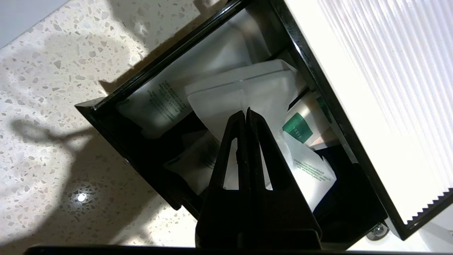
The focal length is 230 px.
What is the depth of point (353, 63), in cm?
13.6
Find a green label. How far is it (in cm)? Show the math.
Position in the image: (296, 128)
Edges: (292, 135), (306, 121)
Size in pixels = √((306 − 292)² + (135 − 121)²) = 20 px
Physical size ≈ 1.5 cm
Distance = focal length × physical size / size in pixels = 230 × 1.5 / 20 = 17.2 cm
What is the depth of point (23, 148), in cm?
17.3
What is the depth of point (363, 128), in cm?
14.8
